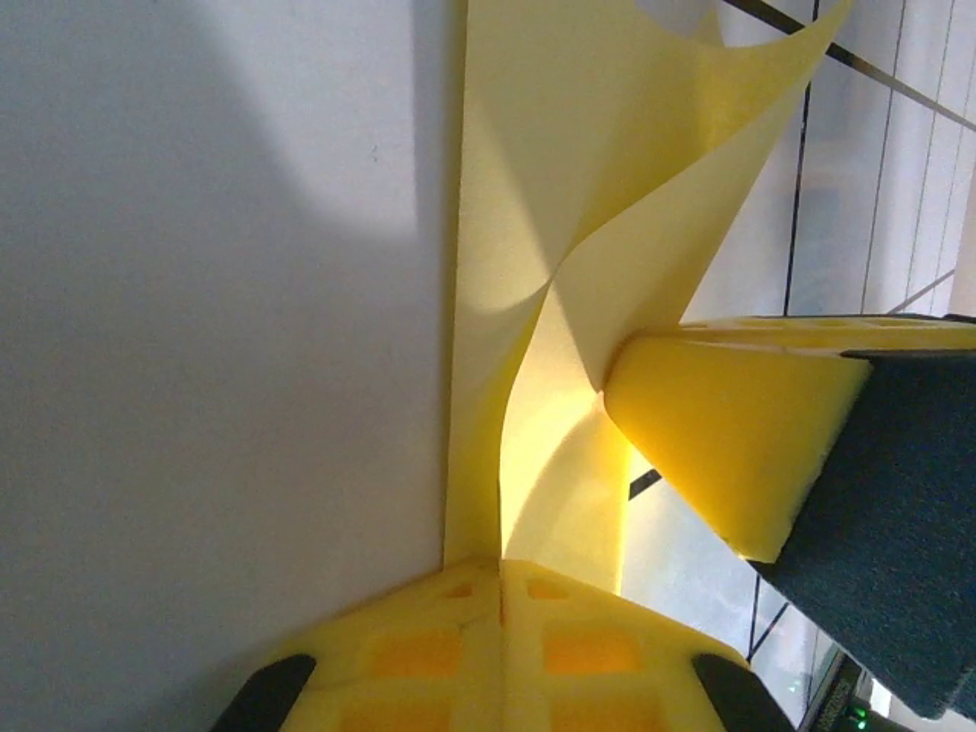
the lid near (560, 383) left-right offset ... no lid in view
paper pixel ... (610, 183)
